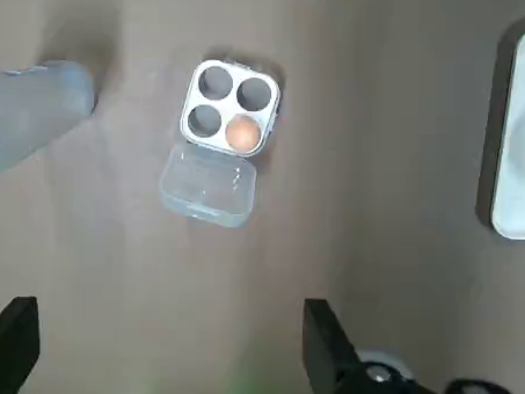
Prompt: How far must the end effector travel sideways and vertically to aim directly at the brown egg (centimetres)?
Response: right: 5.5 centimeters; up: 3.8 centimeters

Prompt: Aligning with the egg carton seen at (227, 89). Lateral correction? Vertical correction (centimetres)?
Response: right: 3.7 centimeters; up: 8.4 centimeters

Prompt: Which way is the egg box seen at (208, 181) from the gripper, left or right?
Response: right

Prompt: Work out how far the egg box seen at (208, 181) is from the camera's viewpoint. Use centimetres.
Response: 51.1 centimeters

